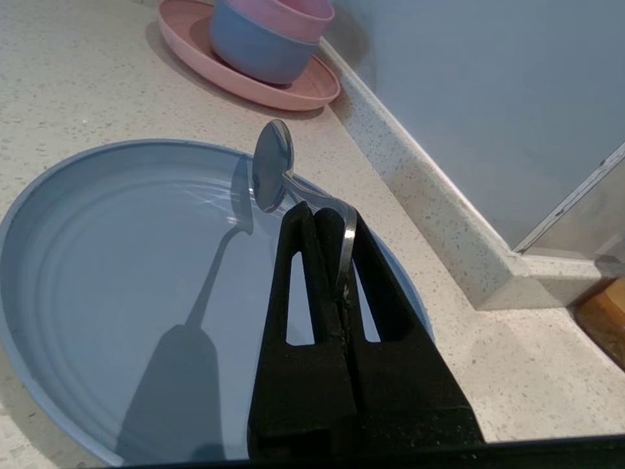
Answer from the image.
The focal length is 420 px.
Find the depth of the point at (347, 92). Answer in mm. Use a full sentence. The photo places the point at (347, 92) at a depth of 481 millimeters.
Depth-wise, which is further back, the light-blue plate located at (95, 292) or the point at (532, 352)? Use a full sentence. Between the light-blue plate located at (95, 292) and the point at (532, 352), the object deeper in the scene is the point at (532, 352).
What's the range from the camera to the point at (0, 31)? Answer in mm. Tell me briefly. The point at (0, 31) sits 302 millimeters from the camera.
